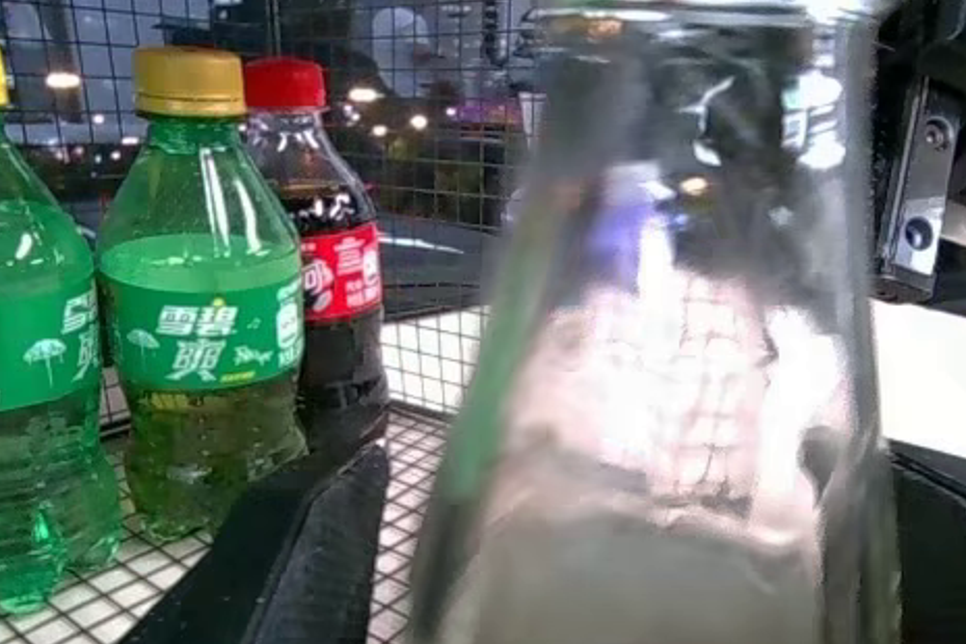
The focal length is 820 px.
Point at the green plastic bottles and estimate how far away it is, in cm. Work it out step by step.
Pixel: (196, 304)
Edge pixels: (108, 300), (303, 270)
Size in the image = sqrt((303 - 108)**2 + (300 - 270)**2) = 197 px
True size ~ 6.0 cm
Distance from the camera = focal length * true size / size in the image = 820 * 6.0 / 197 = 25.0 cm
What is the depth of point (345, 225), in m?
0.318
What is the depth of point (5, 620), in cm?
24.6
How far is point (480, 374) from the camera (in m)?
0.073
